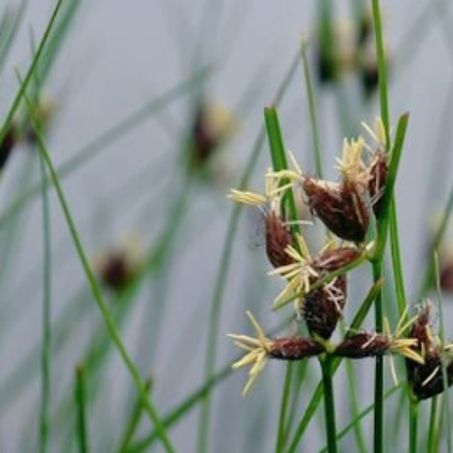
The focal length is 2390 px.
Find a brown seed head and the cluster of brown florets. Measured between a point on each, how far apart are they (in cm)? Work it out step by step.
Brown seed head: at (324, 306), depth ≈ 39.8 cm
Cluster of brown florets: at (334, 266), depth ≈ 39.2 cm
Offset across the image ≈ 0.7 cm
Depth offset = 39.8 − 39.2 = 0.6 cm
Total distance = √(offset across the image² + depth offset²) = √(0.7² + 0.6²) = 0.9 cm
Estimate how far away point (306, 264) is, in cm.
39.1
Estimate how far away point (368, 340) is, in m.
0.401
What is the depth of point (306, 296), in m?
0.400
